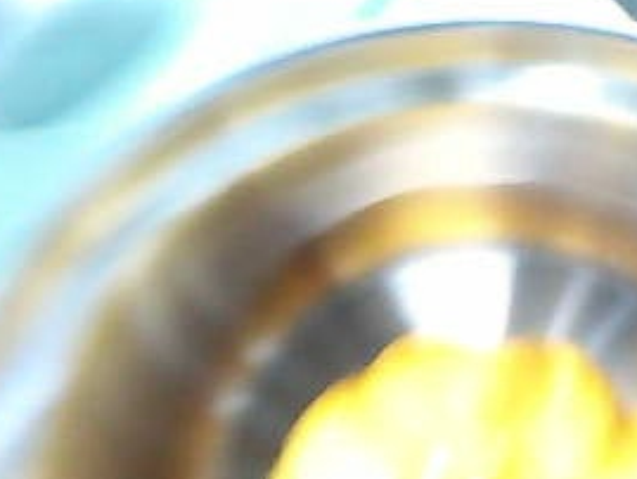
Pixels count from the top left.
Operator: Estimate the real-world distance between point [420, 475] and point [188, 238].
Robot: I'd say 52 millimetres.
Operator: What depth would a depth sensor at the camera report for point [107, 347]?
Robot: It's 153 millimetres away.
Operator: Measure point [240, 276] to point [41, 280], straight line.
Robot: My estimate is 32 millimetres.
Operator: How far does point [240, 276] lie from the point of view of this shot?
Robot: Close to 163 millimetres.
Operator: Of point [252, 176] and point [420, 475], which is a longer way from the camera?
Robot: Point [420, 475], by depth.
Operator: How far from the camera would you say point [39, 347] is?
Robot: 144 millimetres, roughly.
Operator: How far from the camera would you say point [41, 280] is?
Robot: The camera is 140 millimetres from point [41, 280].
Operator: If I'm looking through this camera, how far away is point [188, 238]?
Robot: Its depth is about 148 millimetres.
